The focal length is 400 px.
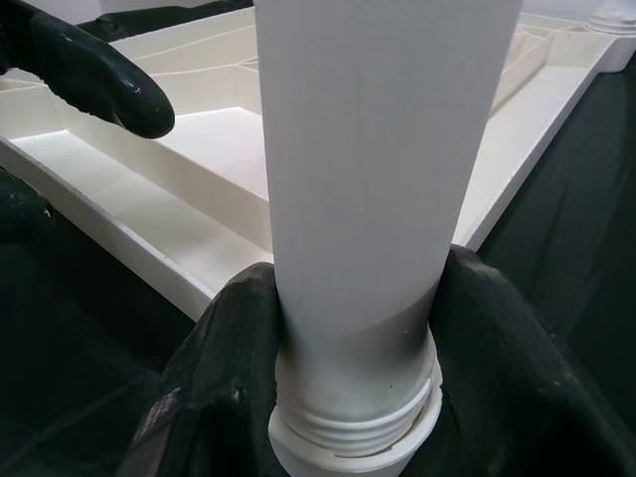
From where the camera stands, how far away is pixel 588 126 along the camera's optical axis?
0.34m

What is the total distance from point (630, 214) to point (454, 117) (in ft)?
0.83

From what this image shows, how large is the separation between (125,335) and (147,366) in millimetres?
19

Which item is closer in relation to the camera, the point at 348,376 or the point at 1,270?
the point at 348,376

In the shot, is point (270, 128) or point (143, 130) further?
point (143, 130)

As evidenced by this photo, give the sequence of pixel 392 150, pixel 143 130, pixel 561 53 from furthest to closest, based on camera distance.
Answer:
pixel 561 53 → pixel 143 130 → pixel 392 150

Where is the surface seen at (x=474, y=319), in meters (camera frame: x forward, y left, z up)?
(0.067, -0.026, -0.014)

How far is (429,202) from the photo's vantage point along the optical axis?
0.210ft

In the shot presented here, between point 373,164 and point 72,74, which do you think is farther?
point 72,74

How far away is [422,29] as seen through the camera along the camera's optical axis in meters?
0.05

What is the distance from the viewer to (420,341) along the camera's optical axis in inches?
3.34

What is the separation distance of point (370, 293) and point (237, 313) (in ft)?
0.08

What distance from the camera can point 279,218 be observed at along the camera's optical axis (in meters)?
0.07

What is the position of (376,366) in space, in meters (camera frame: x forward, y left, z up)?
(0.082, -0.012, -0.027)

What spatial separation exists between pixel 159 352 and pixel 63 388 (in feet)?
0.11

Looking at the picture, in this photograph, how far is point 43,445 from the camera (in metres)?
0.13

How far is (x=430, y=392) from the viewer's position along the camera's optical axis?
0.327 feet

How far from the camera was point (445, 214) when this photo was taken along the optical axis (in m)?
0.07

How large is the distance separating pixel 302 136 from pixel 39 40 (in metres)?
0.15

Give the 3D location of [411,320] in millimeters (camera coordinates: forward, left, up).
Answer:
(78, -18, -17)

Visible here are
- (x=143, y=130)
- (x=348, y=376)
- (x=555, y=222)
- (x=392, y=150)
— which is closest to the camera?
(x=392, y=150)

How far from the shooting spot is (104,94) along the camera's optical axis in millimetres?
151

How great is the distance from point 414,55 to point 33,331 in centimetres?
18.2
